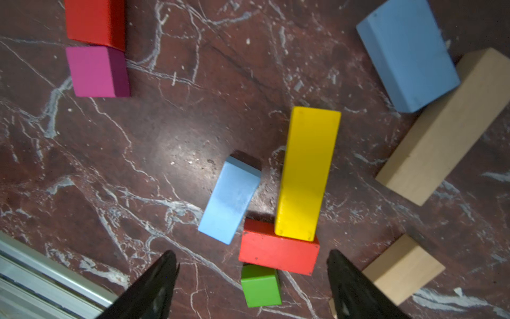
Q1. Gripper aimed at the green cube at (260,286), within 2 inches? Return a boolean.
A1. false

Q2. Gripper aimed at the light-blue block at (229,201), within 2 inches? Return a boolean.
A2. true

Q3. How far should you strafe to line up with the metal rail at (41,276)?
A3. 23 centimetres to the left

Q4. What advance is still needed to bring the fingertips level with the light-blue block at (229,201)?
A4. around 4 centimetres

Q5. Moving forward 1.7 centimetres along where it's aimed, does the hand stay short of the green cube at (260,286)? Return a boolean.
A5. true

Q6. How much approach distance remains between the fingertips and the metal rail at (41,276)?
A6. around 5 centimetres

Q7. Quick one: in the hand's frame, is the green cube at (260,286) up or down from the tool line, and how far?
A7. 7 centimetres down

